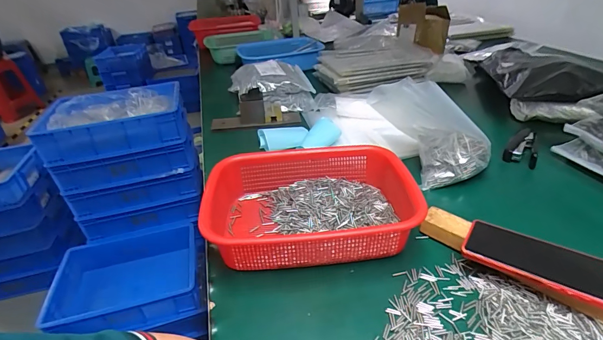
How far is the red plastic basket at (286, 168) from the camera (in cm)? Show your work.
Edge pixels: (198, 221), (426, 201)
Real size: about 33.6 cm
Size in the image = sqrt((426 - 198)^2 + (221 - 201)^2) = 229 px
Focal length: about 340 px
Distance = focal length * real size / size in the image = 340 * 33.6 / 229 = 49.9 cm
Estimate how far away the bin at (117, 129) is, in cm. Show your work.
Edge pixels: (27, 136), (184, 108)
Real size: about 51.9 cm
Size in the image = sqrt((184 - 27)^2 + (136 - 108)^2) = 159 px
Distance = focal length * real size / size in the image = 340 * 51.9 / 159 = 111.0 cm
